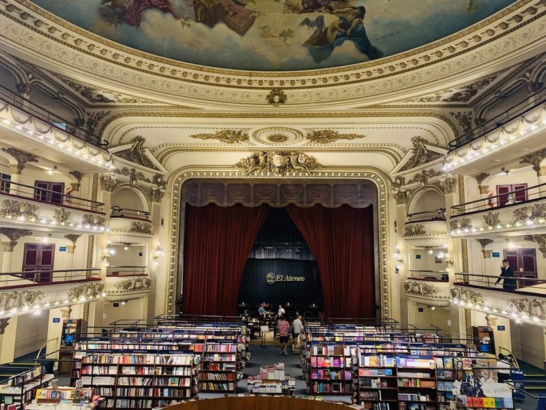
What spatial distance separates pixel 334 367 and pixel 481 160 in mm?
6306

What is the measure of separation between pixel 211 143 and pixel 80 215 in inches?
217

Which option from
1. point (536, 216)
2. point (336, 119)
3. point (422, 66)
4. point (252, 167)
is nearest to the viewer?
point (536, 216)

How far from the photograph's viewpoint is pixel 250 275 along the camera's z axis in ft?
58.0

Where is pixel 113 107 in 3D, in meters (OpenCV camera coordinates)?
(-4.91, -2.99, 11.23)

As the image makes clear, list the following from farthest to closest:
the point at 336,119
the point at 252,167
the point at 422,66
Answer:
the point at 252,167, the point at 336,119, the point at 422,66

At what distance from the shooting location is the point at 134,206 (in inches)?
578

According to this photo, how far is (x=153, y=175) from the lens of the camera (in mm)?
14719

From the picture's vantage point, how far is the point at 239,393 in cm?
888

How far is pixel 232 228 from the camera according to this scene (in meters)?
16.5

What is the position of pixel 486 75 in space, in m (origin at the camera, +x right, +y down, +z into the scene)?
(5.23, -3.16, 8.91)

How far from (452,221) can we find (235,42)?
8.16m

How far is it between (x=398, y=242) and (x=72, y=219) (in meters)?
11.5

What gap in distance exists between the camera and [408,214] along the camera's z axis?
46.1ft

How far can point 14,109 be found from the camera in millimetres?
7879

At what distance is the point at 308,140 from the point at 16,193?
31.0 feet

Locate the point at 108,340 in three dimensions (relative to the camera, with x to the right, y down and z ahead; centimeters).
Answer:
(-404, 334, 898)

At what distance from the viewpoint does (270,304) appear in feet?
57.2

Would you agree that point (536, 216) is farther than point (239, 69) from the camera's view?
No

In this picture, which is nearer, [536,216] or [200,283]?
[536,216]

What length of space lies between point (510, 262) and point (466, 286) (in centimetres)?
368

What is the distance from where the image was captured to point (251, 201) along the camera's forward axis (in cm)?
1585
